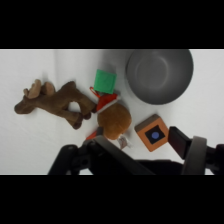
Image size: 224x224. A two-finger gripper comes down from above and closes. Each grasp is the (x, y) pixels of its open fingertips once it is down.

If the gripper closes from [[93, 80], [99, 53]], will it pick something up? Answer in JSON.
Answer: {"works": false, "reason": "finger_hits_object"}

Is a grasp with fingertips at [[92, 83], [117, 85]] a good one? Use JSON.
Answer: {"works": true}

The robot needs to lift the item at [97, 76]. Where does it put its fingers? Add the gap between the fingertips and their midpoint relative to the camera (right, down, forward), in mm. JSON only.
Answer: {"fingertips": [[92, 79], [117, 85]], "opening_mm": 78, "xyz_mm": [-22, -94, 364]}

